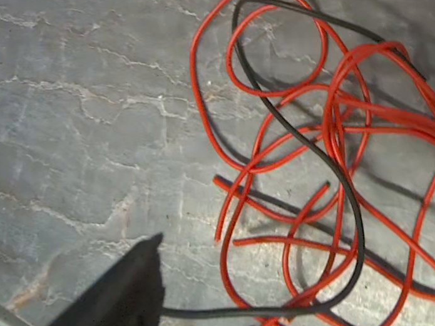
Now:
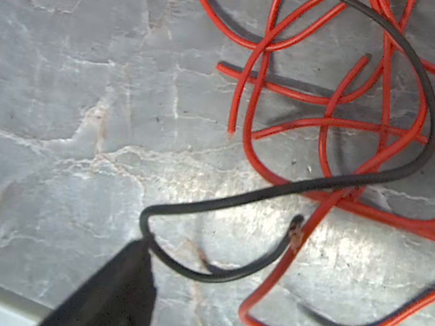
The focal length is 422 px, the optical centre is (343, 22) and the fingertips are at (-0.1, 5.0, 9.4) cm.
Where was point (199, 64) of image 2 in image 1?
[200, 175]
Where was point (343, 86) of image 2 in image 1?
[307, 208]
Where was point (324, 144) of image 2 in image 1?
[287, 258]
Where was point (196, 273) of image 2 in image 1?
out of view
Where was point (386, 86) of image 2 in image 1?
[340, 211]
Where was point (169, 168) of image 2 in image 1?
[173, 258]
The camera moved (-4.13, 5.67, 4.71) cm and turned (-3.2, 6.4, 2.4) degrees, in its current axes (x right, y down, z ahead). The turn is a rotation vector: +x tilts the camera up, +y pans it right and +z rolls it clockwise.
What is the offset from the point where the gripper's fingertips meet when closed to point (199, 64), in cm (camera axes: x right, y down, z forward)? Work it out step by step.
Match in image 1: (200, 175)
Lens distortion: small, but non-square pixels can throw off triangulation
Depth by eye ≈ 19.4 cm
Right of the camera = (x - centre x) · depth / focal length = (199 - 343) · 19.4 / 422 = -6.6 cm
Down from the camera = (y - centre y) · depth / focal length = (64 - 22) · 19.4 / 422 = 1.9 cm
Offset = (right, down, depth) - fingertips = (-6.6, 1.9, 19.4) - (-0.1, 5.0, 9.4) = (-6.5, -3.1, 10.0) cm
Would closing now pinch that exact spot? no
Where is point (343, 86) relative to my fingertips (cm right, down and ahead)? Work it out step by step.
Match in image 1: (307, 208)
Lens distortion: small, but non-square pixels can throw off triangulation
Depth by eye ≈ 17.7 cm
Right of the camera ≈ 0.0 cm
Down from the camera ≈ 2.5 cm
Offset = (right, down, depth) - fingertips = (0.0, 2.5, 17.7) - (-0.1, 5.0, 9.4) = (0.1, -2.5, 8.3) cm
Would closing now pinch that exact spot? no
